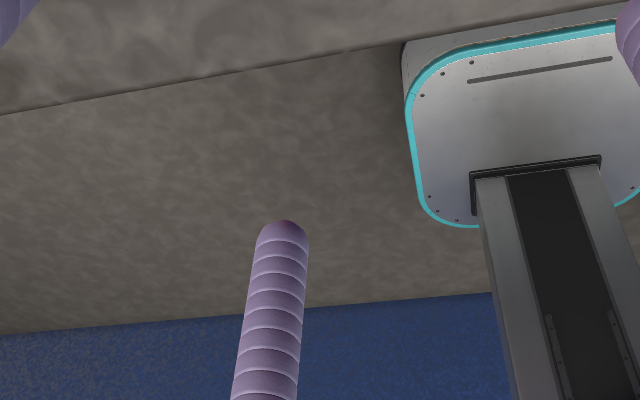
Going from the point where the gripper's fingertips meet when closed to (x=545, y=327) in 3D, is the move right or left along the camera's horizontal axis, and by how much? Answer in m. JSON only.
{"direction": "right", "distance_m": 0.370}

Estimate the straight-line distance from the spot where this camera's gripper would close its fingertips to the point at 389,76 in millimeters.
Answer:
1242

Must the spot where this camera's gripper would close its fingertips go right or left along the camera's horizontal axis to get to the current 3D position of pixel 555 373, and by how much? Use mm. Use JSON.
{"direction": "right", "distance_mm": 363}

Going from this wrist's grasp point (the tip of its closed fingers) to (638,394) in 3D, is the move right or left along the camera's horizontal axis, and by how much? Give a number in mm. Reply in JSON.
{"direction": "right", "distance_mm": 465}

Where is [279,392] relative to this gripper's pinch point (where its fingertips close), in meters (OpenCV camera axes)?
(-0.017, 0.082, 0.001)

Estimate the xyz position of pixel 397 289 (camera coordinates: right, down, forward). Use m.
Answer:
(0.278, 0.321, 2.001)

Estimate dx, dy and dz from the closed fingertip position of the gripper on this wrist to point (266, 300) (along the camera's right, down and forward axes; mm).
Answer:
(-22, 62, 18)

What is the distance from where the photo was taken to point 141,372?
6.900 feet

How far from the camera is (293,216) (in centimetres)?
173.5

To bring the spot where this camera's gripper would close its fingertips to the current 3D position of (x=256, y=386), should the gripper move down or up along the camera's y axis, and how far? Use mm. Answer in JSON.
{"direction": "down", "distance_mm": 80}

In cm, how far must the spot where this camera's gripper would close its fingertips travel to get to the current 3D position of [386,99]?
128.2

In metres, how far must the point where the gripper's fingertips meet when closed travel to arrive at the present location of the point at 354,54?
1.205

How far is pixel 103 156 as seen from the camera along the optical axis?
1.584m

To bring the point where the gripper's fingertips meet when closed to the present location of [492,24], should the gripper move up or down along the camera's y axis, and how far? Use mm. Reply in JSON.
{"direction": "up", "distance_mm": 107}

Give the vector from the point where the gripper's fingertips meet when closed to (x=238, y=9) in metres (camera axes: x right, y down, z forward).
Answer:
(-0.073, -0.119, 0.312)

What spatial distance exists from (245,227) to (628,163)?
3.584ft

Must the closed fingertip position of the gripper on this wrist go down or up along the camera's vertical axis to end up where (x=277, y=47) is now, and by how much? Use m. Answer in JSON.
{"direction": "up", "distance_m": 0.095}

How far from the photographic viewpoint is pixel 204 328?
7.122 ft

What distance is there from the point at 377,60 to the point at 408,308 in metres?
1.026

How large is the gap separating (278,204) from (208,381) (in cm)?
76.4
